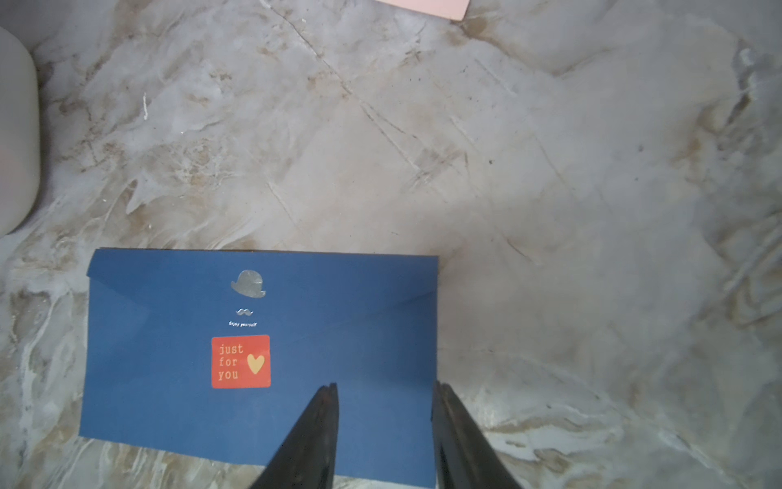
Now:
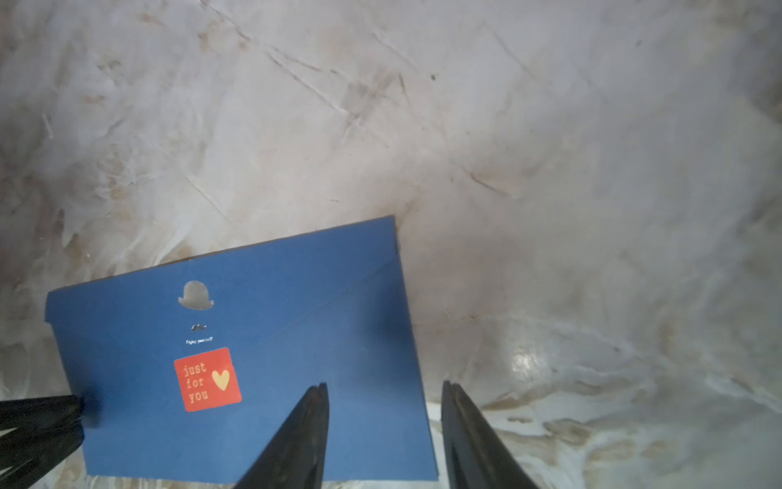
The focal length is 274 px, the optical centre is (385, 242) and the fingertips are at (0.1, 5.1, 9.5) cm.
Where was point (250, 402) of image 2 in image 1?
[277, 389]
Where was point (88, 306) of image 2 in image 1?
[136, 271]
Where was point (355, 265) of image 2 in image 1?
[400, 289]
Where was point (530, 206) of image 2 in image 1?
[547, 273]
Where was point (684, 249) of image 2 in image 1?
[652, 330]
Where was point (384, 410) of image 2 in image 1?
[397, 417]
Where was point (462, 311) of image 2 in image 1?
[483, 345]
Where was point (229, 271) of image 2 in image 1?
[287, 269]
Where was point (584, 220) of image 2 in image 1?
[585, 293]
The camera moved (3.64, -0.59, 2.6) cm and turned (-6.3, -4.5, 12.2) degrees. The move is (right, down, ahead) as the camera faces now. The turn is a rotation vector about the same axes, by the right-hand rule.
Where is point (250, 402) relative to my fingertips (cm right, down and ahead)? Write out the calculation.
In image 1: (277, 389)
Lens distortion: small
Corrected for the turn = (277, 389) rotated by (6.3, 4.5, -12.2) degrees = (334, 365)
Parallax in x = 334 - 250 = 84 px
Pixels from centre = 334 - 385 = -51 px
Depth = (focal length × move right - pixels from centre × move ahead) / parallax = (274 × 3.64 - (-51) × 2.6) / 84 = (997.36 - (-132.6)) / 84 = 1129.96 / 84 = 13.5 cm
Right of the camera ≈ -6.7 cm
Down from the camera ≈ 7.4 cm
Offset = (right, down, depth) - fingertips = (-6.7, 7.4, 13.5) - (0.1, 5.1, 9.5) = (-6.8, 2.3, 4.0) cm
Between the fingers? no
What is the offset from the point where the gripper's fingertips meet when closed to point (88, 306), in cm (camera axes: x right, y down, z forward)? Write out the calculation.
In image 1: (136, 271)
Lens distortion: small
Corrected for the turn = (136, 271) rotated by (6.3, 4.5, -12.2) degrees = (183, 286)
Parallax in x = 183 - 88 = 95 px
Pixels from centre = 183 - 385 = -202 px
Depth = (focal length × move right - pixels from centre × move ahead) / parallax = (274 × 3.64 - (-202) × 2.6) / 95 = (997.36 - (-525.2)) / 95 = 1522.56 / 95 = 16.0 cm
Right of the camera ≈ -17.4 cm
Down from the camera ≈ 3.5 cm
Offset = (right, down, depth) - fingertips = (-17.4, 3.5, 16.0) - (0.1, 5.1, 9.5) = (-17.5, -1.6, 6.5) cm
Between the fingers? no
